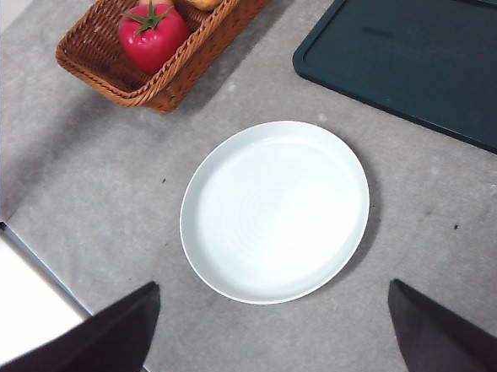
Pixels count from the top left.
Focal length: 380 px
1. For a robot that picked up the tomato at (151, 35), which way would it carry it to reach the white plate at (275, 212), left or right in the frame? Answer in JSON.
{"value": "right"}
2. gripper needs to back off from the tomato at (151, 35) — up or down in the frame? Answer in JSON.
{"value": "down"}
